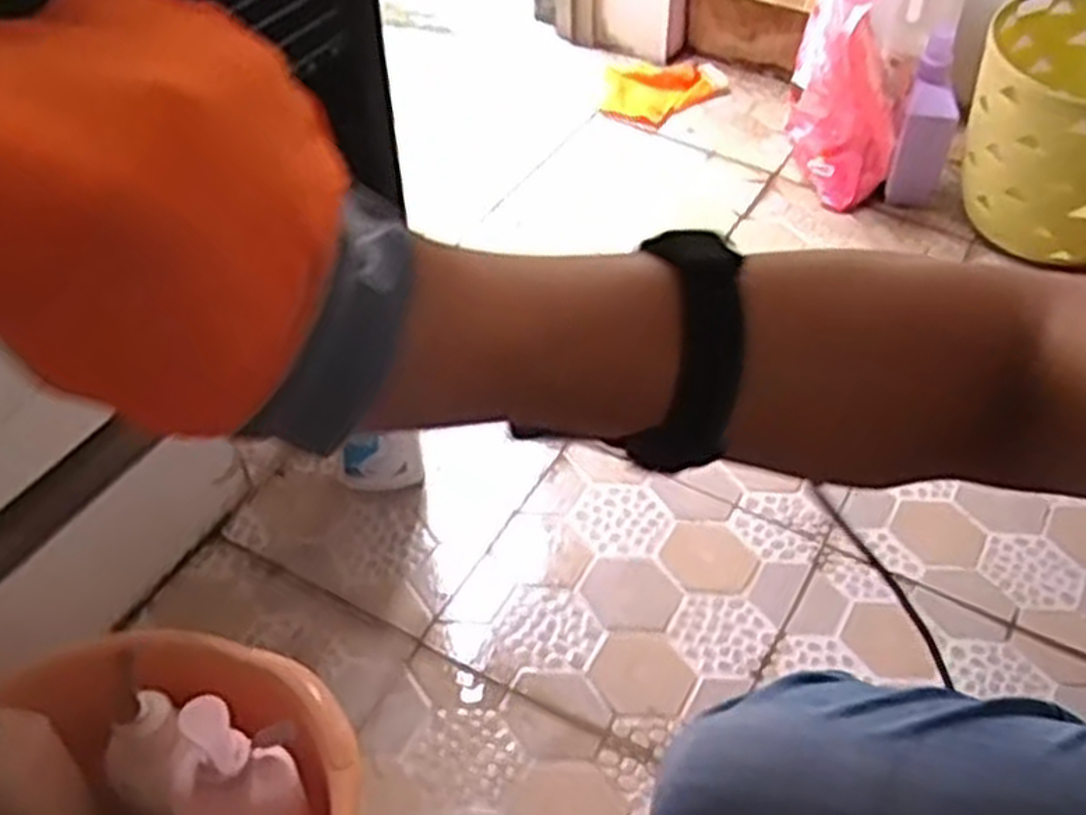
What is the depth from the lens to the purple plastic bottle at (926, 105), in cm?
148.0
